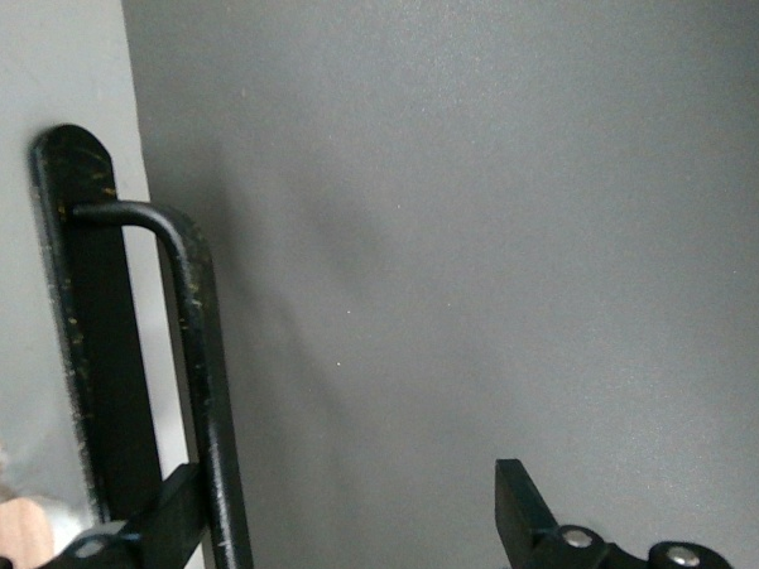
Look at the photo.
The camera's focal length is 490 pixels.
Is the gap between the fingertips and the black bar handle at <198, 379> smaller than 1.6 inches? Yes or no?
No.
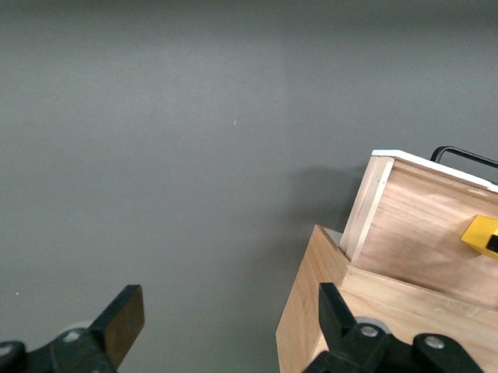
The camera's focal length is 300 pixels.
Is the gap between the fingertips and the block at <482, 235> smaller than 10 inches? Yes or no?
No.
